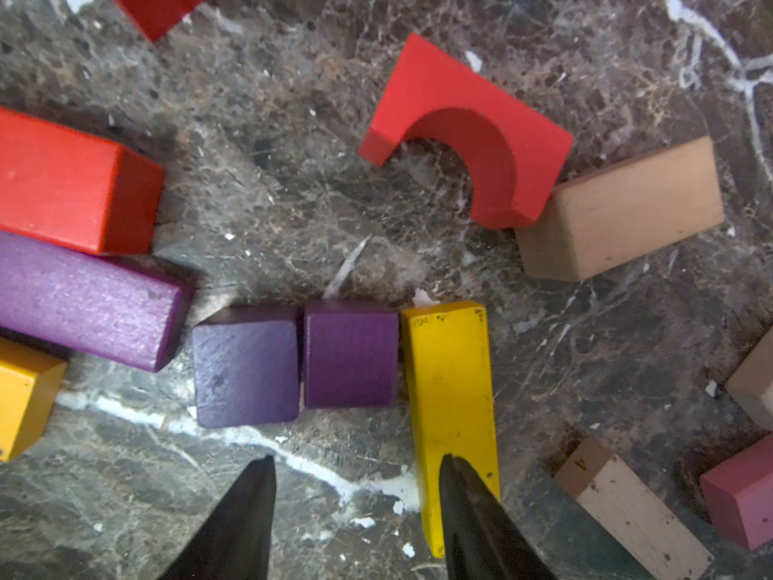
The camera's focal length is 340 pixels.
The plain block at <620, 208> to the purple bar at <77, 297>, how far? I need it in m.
0.178 metres

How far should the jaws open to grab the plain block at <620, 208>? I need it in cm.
3.1 centimetres

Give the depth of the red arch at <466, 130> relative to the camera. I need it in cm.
11.5 centimetres

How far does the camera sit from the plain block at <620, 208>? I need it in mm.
114 millimetres

